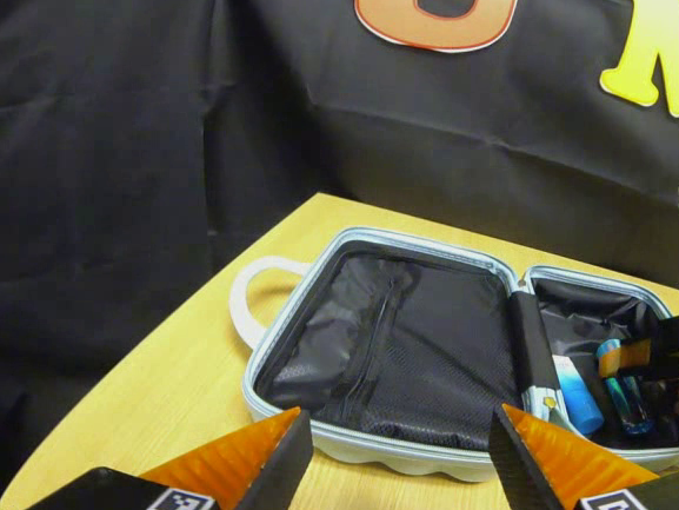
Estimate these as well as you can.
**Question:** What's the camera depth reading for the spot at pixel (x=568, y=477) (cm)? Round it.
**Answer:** 7 cm

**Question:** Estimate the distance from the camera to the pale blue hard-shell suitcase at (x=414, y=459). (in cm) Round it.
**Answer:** 21 cm

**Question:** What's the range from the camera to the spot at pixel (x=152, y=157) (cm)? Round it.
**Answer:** 65 cm

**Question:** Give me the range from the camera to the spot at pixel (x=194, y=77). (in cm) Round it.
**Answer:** 61 cm

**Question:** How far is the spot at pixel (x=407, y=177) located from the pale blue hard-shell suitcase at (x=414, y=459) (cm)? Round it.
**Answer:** 54 cm

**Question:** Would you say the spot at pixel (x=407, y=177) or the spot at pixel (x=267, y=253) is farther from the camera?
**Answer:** the spot at pixel (x=407, y=177)

